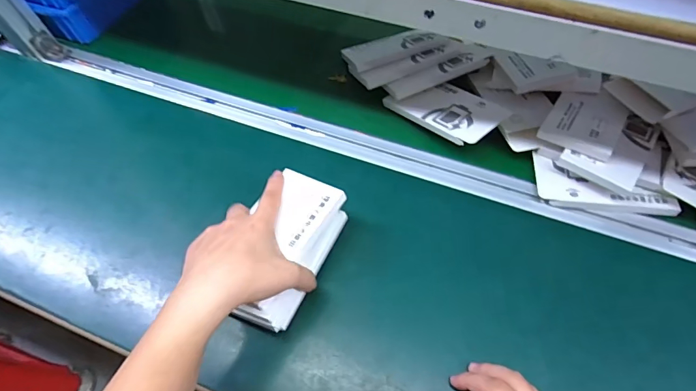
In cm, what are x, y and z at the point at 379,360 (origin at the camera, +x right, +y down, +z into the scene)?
(3.2, 16.0, 40.0)

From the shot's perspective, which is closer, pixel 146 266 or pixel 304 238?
pixel 304 238

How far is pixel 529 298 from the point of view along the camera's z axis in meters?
0.414

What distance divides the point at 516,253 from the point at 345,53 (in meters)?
0.381

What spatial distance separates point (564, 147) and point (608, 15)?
187mm

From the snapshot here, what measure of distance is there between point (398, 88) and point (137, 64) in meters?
0.416

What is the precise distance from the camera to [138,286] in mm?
460

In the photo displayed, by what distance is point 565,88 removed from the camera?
507 mm

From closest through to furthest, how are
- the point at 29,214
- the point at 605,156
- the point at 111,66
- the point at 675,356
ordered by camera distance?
1. the point at 675,356
2. the point at 605,156
3. the point at 29,214
4. the point at 111,66

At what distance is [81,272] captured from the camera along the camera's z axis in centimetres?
47.1

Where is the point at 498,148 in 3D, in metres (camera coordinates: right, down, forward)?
(0.195, -0.060, 0.508)

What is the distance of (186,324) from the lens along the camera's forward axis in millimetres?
313

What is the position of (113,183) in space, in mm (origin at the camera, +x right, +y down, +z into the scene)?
(-288, -16, 530)

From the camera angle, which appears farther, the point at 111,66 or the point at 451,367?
the point at 111,66

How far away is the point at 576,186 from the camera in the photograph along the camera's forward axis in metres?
0.460

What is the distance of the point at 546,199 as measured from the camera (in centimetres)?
45.9

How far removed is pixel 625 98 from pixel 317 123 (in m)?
0.396

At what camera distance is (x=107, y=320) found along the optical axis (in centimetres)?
43.8

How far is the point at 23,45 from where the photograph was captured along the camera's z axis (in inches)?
25.83

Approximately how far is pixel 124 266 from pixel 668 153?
0.645m

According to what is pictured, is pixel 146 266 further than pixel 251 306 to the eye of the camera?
Yes

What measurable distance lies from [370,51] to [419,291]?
351mm

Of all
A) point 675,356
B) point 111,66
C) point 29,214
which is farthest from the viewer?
point 111,66
